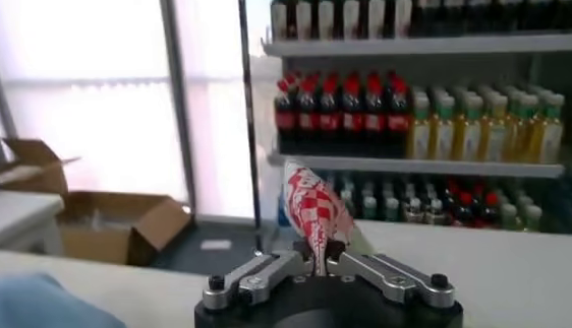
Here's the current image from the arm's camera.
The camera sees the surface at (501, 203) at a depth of 1064 millimetres.
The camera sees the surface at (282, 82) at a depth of 1105 millimetres.
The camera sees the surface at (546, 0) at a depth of 876 millimetres.
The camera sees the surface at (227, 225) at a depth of 2021 millimetres.
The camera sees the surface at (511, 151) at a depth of 989 millimetres.
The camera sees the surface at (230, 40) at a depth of 1680 millimetres.
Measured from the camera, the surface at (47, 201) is 761 millimetres away.
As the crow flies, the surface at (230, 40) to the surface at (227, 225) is 1048 millimetres.
